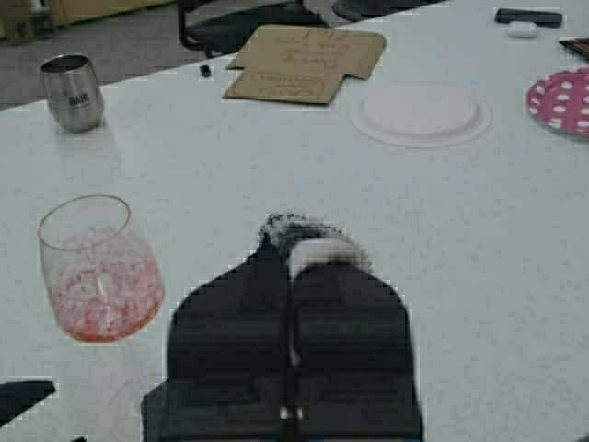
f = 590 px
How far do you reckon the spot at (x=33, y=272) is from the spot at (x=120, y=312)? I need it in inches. 12.2
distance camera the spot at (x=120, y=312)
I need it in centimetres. 39.9
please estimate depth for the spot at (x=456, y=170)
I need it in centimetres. 76.6
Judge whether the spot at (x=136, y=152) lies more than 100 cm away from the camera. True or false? false
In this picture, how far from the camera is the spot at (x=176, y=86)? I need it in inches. 39.6
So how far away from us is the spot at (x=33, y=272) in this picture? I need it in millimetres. 650
